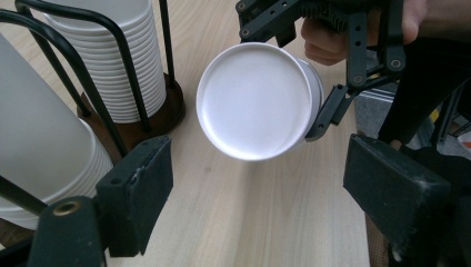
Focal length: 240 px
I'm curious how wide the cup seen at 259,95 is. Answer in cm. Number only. 5.5
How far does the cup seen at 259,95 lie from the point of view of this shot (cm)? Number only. 11.1
